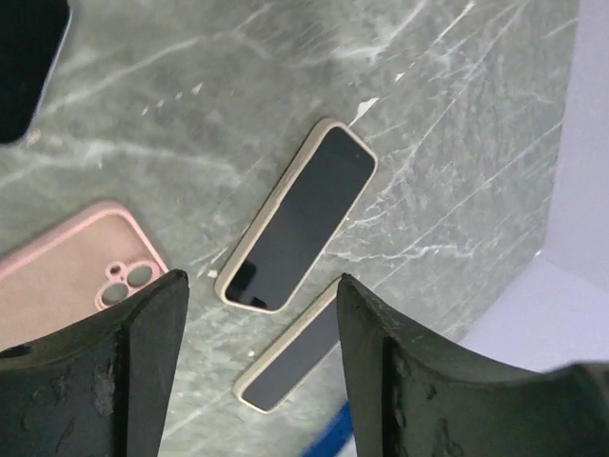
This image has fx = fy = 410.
### Which has the larger depth value, pixel (67, 219) or pixel (495, 345)?
pixel (495, 345)

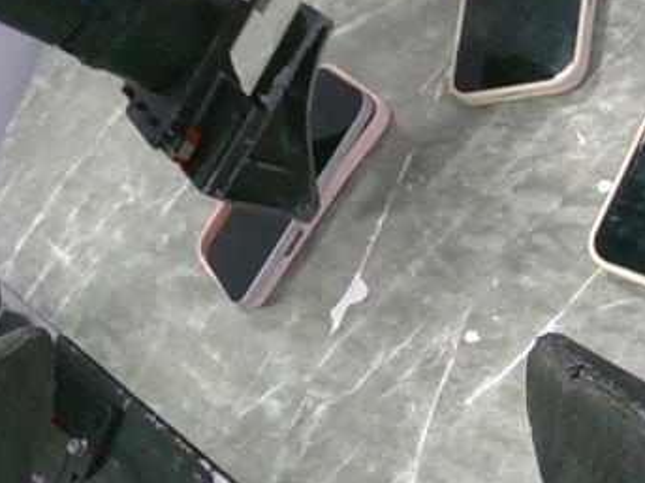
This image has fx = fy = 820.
### Which has the larger depth value, pixel (96, 358) or pixel (527, 68)?
pixel (96, 358)

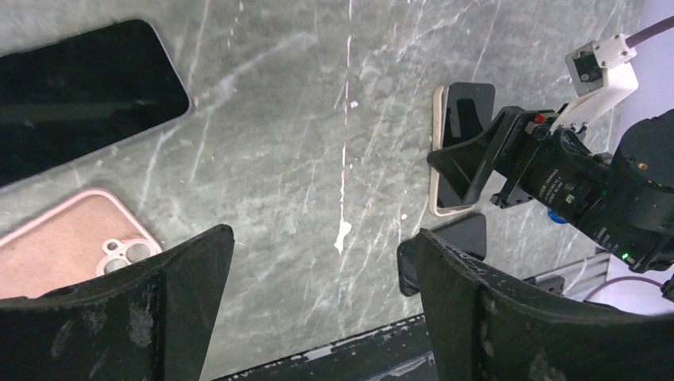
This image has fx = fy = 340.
### Which has the larger depth value, pixel (122, 115) or pixel (292, 319)?
pixel (292, 319)

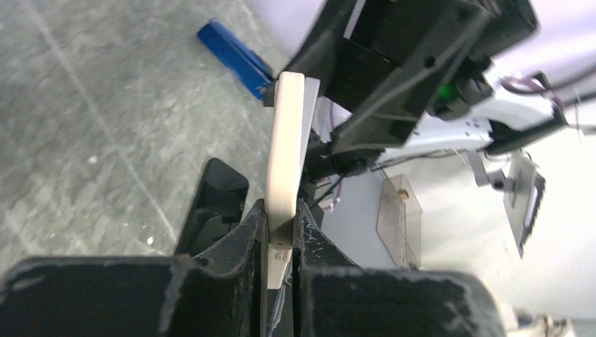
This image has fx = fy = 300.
### Which has the larger depth value, pixel (494, 316) or pixel (542, 59)?
pixel (542, 59)

